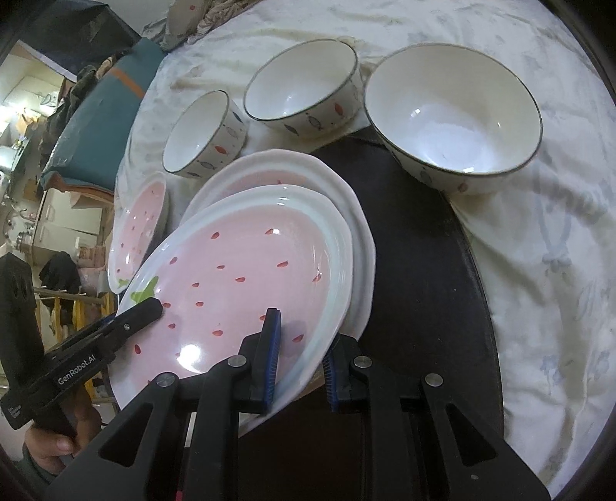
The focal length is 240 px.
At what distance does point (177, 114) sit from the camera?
34.2cm

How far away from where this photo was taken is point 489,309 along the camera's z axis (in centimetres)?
11.0

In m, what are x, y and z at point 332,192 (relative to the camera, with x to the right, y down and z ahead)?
(0.020, -0.039, 0.139)

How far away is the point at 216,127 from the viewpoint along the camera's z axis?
0.876 feet

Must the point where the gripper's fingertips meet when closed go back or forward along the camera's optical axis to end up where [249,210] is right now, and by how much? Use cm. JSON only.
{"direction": "forward", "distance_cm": 3.2}

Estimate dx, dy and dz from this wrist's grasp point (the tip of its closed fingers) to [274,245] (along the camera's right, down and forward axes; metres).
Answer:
(-0.016, -0.044, 0.017)

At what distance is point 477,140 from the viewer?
0.385 feet

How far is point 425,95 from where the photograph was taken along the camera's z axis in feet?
0.443

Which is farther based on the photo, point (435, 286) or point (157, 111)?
point (157, 111)

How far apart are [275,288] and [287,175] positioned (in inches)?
3.14

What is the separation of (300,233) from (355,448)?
0.524 ft

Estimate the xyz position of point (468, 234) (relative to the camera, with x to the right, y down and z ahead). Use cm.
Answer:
(10.9, -1.4, 12.4)

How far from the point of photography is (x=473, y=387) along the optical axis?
104 millimetres

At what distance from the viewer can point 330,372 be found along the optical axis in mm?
75

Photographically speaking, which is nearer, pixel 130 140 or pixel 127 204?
pixel 127 204

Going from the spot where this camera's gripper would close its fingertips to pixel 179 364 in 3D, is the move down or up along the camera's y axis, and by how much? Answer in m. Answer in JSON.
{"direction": "down", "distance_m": 0.040}

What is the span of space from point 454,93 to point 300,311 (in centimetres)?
20.1

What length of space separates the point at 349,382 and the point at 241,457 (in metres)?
0.203

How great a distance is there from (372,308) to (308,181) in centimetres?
9.3

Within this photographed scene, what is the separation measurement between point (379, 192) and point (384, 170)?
1.9cm

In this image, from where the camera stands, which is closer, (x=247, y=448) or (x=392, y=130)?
(x=392, y=130)

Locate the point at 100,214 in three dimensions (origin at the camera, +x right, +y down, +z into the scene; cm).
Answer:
(-212.5, -44.8, 185.3)

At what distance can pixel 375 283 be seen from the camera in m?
0.150

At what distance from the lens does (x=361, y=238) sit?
0.403ft

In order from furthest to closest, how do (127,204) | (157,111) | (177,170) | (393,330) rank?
(157,111) > (127,204) > (177,170) > (393,330)

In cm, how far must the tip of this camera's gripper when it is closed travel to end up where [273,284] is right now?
2.7

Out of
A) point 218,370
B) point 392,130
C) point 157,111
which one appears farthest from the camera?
point 157,111
